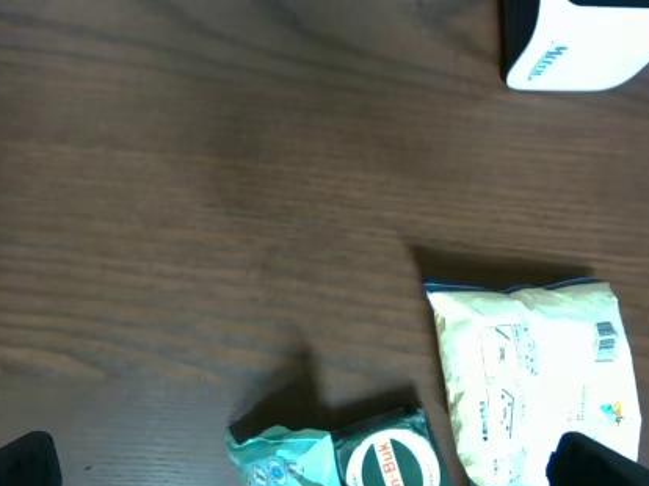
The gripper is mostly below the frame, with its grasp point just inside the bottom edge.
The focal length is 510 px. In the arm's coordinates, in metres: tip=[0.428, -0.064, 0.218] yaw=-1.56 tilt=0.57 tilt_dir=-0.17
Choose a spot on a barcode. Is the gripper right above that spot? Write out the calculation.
Barcode: at (604, 328)
Where the gripper would land: (256, 375)
Error right in the picture ≈ 0.199 m
Error up in the picture ≈ 0.030 m
Picture right, in the arm's axes = (cos(yaw), sin(yaw)) = (cos(-1.56), sin(-1.56)) = (0.011, -1.000)
Picture up, in the arm's axes = (-sin(yaw), cos(yaw)) = (1.000, 0.011)
Move = error right × picture right + error up × picture up = 0.199 × (0.011, -1.000) + 0.030 × (1.000, 0.011) = (0.032, -0.199) m
Goal = tip + move = (0.428, -0.064) + (0.032, -0.199) = (0.460, -0.263) m
Length of the move = √(0.032² + (-0.199)²) = 0.202 m
Lined up (within 0.02 m)? 0.202 ≥ 0.02, so no
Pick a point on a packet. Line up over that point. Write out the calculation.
Packet: at (535, 350)
Where the gripper would land: (256, 375)
Error right in the picture ≈ 0.148 m
Error up in the picture ≈ 0.017 m
Picture right, in the arm's axes = (cos(yaw), sin(yaw)) = (cos(-1.56), sin(-1.56)) = (0.011, -1.000)
Picture up, in the arm's axes = (-sin(yaw), cos(yaw)) = (1.000, 0.011)
Move = error right × picture right + error up × picture up = 0.148 × (0.011, -1.000) + 0.017 × (1.000, 0.011) = (0.019, -0.148) m
Goal = tip + move = (0.428, -0.064) + (0.019, -0.148) = (0.447, -0.212) m
Length of the move = √(0.019² + (-0.148)²) = 0.149 m
Lined up to begin with (within 0.02 m)? 0.149 ≥ 0.02, so no
